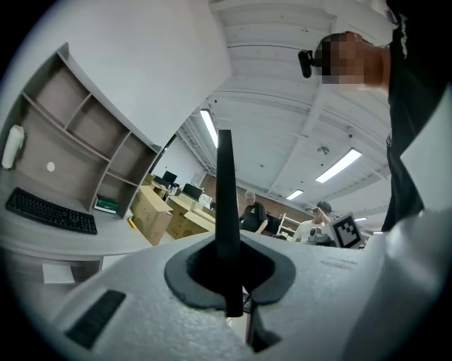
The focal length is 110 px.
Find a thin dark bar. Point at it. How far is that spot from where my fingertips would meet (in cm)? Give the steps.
Where the fingertips would meet: at (233, 228), depth ≈ 11.0 cm
Thin dark bar: at (224, 205), depth ≈ 8.1 cm
Forward = object depth - fingertip depth = 8.1 - 11.0 = -2.9 cm
Right of the fingertips ≈ -0.9 cm
Down from the fingertips ≈ -3.3 cm
Total distance = √(forward² + right² + down²) = √((-2.9)² + (-0.9)² + (-3.3)²) = 4.5 cm
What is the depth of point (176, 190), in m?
2.937
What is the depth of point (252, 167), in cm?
375.3
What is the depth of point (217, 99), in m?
1.834
